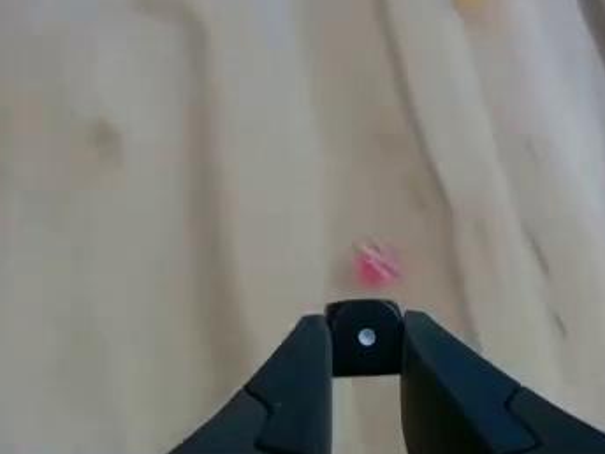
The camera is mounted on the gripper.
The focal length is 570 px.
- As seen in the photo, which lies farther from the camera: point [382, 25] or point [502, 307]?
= point [382, 25]
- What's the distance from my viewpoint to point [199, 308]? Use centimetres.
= 23.3
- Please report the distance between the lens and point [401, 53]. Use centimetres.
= 29.5
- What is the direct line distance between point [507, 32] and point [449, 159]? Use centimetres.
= 8.9
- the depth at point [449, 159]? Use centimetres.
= 27.1
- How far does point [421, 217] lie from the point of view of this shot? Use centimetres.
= 25.7
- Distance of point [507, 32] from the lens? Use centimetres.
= 30.7
